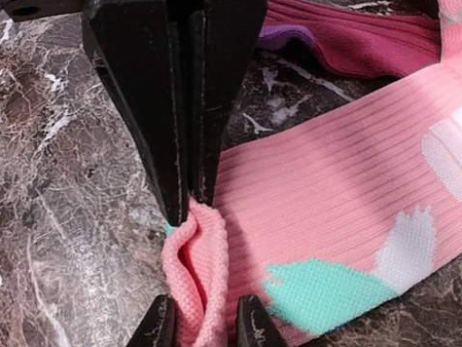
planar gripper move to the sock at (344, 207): 2 inches to the right and 1 inch up
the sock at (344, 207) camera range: 5 inches
